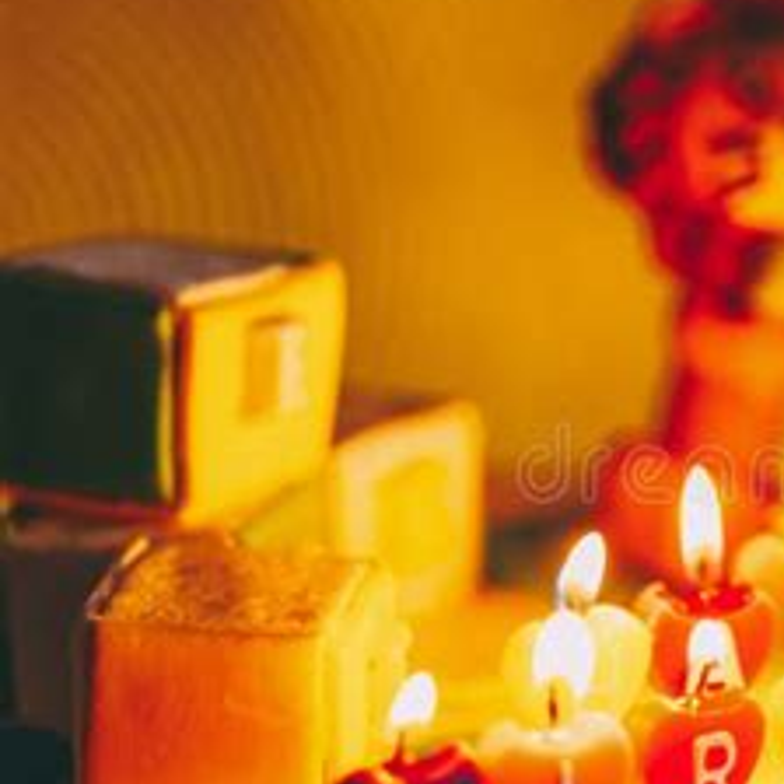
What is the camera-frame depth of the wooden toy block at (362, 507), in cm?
74.6
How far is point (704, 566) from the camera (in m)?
0.66
